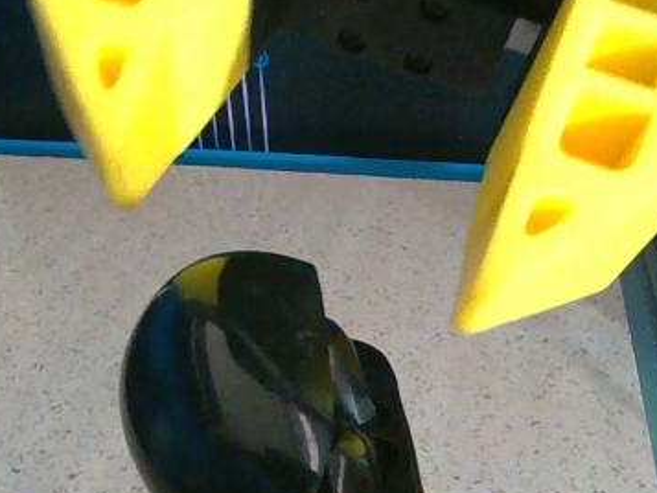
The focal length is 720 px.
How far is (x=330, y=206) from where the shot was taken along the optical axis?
2.032ft

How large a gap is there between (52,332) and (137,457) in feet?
1.454

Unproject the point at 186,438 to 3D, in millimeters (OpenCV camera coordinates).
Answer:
(-13, 17, 63)

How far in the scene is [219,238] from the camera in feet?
1.895

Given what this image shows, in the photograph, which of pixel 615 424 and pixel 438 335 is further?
pixel 438 335

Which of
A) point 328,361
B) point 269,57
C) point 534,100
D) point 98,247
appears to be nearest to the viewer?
point 328,361

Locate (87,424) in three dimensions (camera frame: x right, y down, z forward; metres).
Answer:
(-0.135, 0.100, 0.396)

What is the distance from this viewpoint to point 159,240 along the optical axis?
574 mm

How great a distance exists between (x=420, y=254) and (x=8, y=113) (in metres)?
0.530

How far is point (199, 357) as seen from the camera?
0.067 metres

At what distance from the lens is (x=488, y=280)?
0.092 m

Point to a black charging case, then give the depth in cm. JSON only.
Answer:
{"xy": [265, 449], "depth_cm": 6.2}

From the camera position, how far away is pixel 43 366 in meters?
0.443

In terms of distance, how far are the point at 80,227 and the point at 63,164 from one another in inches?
5.95

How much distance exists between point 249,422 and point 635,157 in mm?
64

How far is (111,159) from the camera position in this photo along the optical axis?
0.312 feet

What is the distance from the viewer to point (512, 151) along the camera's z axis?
0.104 metres

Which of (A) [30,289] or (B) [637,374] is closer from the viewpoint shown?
(B) [637,374]
